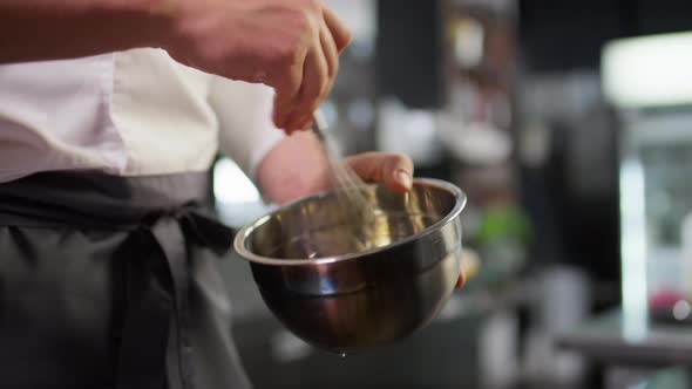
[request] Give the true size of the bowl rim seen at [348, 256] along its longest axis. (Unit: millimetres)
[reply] 213 millimetres
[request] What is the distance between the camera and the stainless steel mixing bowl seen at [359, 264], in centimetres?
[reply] 94.4 centimetres
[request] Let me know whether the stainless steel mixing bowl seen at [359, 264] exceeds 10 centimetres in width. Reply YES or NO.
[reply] YES
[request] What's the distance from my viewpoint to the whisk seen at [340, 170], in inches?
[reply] 45.4 inches
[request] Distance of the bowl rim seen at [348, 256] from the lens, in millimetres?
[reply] 943 millimetres
